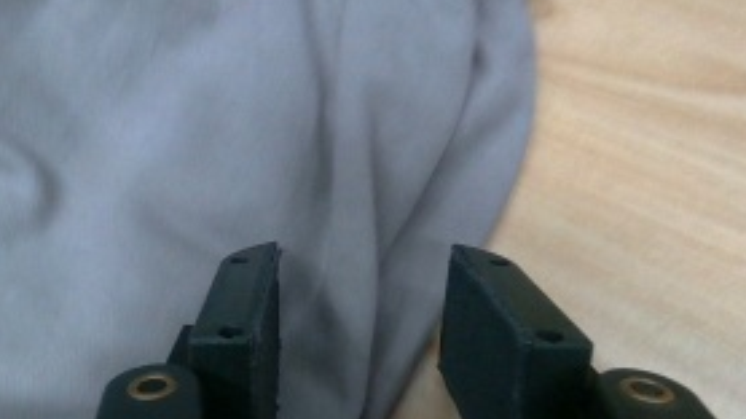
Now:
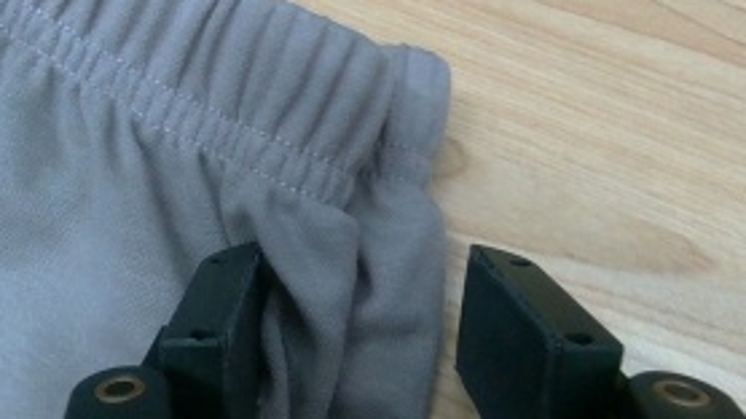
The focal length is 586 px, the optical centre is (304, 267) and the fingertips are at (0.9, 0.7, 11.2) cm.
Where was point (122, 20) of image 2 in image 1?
out of view
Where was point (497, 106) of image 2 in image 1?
out of view
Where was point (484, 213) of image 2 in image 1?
[569, 44]
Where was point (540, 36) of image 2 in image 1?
out of view
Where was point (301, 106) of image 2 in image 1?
out of view
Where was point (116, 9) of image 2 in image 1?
out of view
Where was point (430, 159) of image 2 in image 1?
out of view
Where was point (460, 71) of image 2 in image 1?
out of view
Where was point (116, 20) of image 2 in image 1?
out of view
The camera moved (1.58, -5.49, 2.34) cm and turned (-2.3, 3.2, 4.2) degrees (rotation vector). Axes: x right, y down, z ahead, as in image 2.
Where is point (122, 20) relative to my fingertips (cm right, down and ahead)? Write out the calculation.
Same point in image 1: out of view, so can't triangulate
Depth ≈ 11.1 cm
Right of the camera = (x - centre x) · depth / focal length = (122 - 304) · 11.1 / 586 = -3.4 cm
Down from the camera = (y - centre y) · depth / focal length = (20 - 267) · 11.1 / 586 = -4.7 cm
From the fingertips = (right, down, depth) - fingertips = (-3.4, -4.7, 11.1) - (0.9, 0.7, 11.2) = (-4.3, -5.4, -0.1) cm
Between the fingers? no
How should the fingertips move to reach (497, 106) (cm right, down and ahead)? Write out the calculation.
Same point in image 1: out of view, so can't triangulate
Depth ≈ 13.2 cm
Right of the camera = (x - centre x) · depth / focal length = (497 - 304) · 13.2 / 586 = 4.3 cm
Down from the camera = (y - centre y) · depth / focal length = (106 - 267) · 13.2 / 586 = -3.6 cm
From the fingertips = (right, down, depth) - fingertips = (4.3, -3.6, 13.2) - (0.9, 0.7, 11.2) = (3.4, -4.3, 2.0) cm
Between the fingers? no
